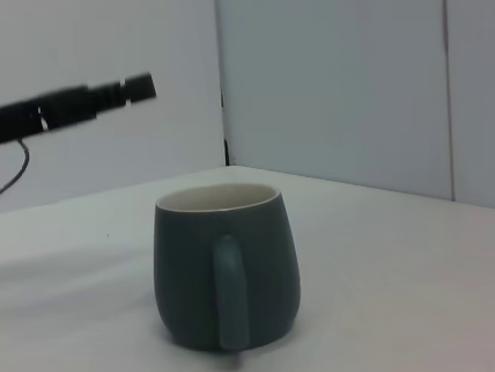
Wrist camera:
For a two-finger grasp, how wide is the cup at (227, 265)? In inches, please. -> about 3.7 inches
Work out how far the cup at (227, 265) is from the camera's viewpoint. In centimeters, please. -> about 41.5 centimeters
